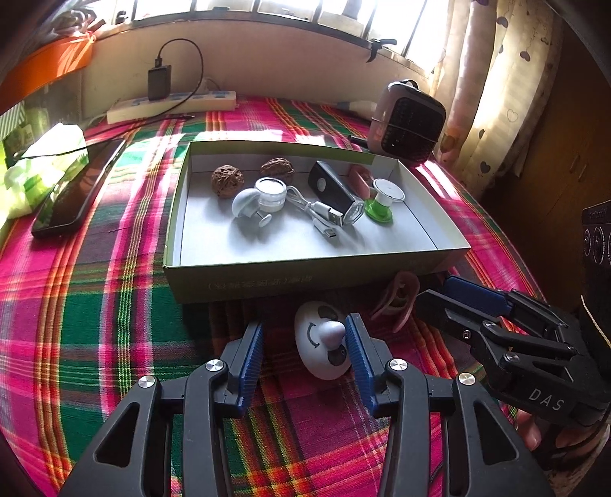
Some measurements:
<question>am i right that the surface at 383,167 is further from camera than the surface at 464,337
A: Yes B: No</question>
<answer>A: Yes</answer>
<question>If I drew a straight line from the surface at 383,167 to the surface at 130,132, how long would it be?
A: 261 mm B: 376 mm</question>
<answer>B: 376 mm</answer>
<question>How far away from the viewer does the surface at 136,263 sit?
A: 133 mm B: 66 mm</question>
<answer>A: 133 mm</answer>
<question>distance camera the surface at 469,241
A: 147 mm B: 82 mm C: 263 mm D: 470 mm</question>
<answer>C: 263 mm</answer>
<question>So how far is the surface at 469,241 from the surface at 311,264?
A: 122 mm B: 57 mm C: 261 mm</question>
<answer>C: 261 mm</answer>
<question>What is the true 3D distance from the surface at 303,245 to the surface at 464,337?
A: 127 mm B: 279 mm</question>
<answer>A: 127 mm</answer>
<question>Judging by depth only, is the surface at 303,245 nearer to the viewer than the surface at 130,132?
A: Yes B: No</question>
<answer>A: Yes</answer>
<question>From the camera, how far is the surface at 311,264?
A: 176 mm B: 125 mm C: 89 mm</question>
<answer>B: 125 mm</answer>
